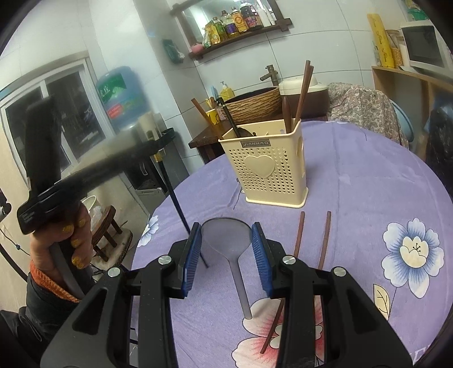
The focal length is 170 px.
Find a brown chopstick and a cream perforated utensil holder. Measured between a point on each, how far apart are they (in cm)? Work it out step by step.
Brown chopstick: pixel (302, 214), depth ≈ 29.1 cm
Cream perforated utensil holder: pixel (268, 162), depth ≈ 28.4 cm
Gap in the image plane ≈ 11.3 cm
Depth gap = 29.1 - 28.4 = 0.7 cm
Total distance = sqrt(gap in the image plane^2 + depth gap^2) = sqrt(11.3^2 + 0.7^2) = 11.3 cm
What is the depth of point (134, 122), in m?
0.901
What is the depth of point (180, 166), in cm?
119.1
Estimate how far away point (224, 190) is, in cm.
44.8
